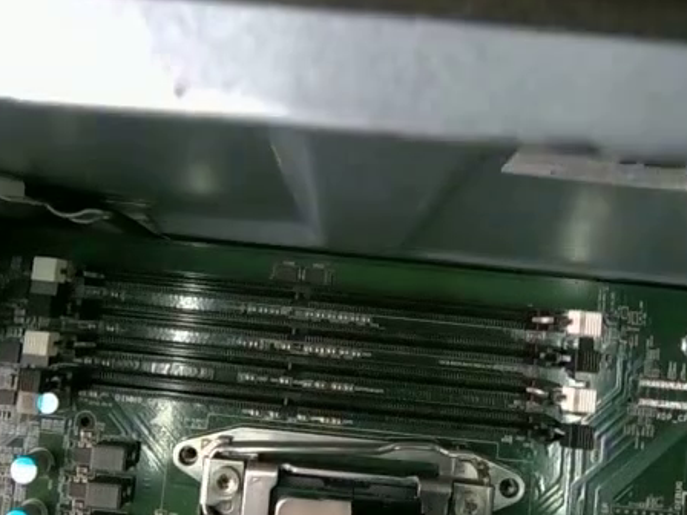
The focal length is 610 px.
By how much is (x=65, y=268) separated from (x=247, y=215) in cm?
5.7

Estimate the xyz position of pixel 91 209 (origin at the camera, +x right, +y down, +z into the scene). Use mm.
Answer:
(-66, -13, 159)

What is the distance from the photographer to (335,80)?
0.111 feet

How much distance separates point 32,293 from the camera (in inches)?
6.50

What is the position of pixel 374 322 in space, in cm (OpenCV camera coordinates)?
(0.9, 1.9, 17.9)

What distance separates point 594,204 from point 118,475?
15.0cm

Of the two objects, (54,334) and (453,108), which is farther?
(54,334)

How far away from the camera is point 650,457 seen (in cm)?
17.7

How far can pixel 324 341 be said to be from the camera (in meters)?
0.178

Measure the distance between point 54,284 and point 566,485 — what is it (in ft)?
0.513

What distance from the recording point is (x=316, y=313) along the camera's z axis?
179mm

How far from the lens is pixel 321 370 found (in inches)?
6.97

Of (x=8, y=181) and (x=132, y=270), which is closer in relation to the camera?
(x=8, y=181)

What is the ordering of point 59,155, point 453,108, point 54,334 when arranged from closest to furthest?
1. point 453,108
2. point 59,155
3. point 54,334

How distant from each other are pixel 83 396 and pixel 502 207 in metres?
0.137

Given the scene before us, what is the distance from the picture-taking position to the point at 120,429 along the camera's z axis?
0.177 m

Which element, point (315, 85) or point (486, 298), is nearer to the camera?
point (315, 85)

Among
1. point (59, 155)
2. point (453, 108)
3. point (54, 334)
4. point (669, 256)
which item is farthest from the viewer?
point (54, 334)

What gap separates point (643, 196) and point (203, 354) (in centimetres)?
12.9

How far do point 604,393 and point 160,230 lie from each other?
14.1 centimetres

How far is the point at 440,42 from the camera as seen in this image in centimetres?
3.4

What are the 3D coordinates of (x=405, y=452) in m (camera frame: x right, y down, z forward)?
(0.018, 0.057, 0.174)

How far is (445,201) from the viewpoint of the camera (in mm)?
102
